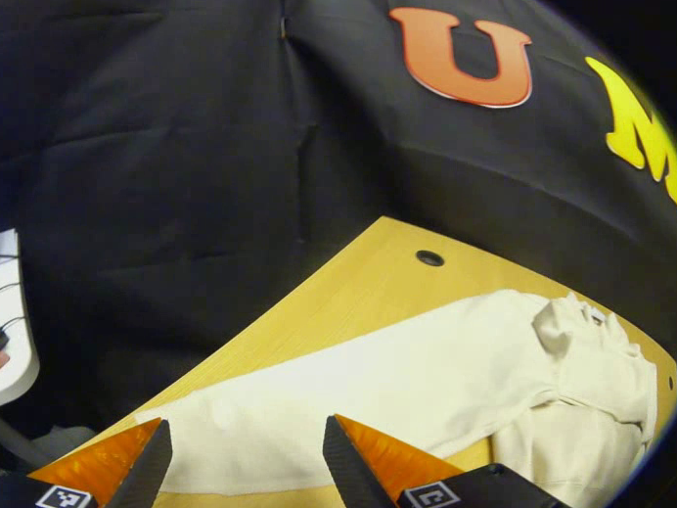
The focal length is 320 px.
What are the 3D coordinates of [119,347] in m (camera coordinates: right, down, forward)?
(-0.667, 0.321, 0.752)

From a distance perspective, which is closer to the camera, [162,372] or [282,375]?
[282,375]

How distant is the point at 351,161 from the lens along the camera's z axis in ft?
2.373

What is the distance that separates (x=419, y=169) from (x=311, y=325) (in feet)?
1.553

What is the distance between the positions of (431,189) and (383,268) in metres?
0.276

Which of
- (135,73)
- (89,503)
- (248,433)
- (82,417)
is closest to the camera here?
(89,503)

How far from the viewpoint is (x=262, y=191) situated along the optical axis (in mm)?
773

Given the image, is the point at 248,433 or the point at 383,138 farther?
the point at 383,138

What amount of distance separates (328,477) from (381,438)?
0.115 metres

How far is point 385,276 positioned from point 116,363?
90.6 cm

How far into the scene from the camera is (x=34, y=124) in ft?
1.376

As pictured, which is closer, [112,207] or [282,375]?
[282,375]

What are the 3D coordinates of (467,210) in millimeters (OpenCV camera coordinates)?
(277, -109, 625)

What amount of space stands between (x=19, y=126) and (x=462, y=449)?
1.039 m

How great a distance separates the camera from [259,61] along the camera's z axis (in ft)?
2.033

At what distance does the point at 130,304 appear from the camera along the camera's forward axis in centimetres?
72.4

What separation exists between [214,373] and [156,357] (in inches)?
30.98

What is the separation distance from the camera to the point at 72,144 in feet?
1.637

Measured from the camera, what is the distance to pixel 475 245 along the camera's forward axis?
2.113ft

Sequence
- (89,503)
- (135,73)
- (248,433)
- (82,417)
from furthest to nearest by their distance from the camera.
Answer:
1. (82,417)
2. (135,73)
3. (248,433)
4. (89,503)

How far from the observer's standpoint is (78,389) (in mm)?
720

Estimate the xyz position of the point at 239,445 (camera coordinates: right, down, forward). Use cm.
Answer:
(-6.6, 16.2, 18.4)

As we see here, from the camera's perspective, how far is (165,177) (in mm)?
647
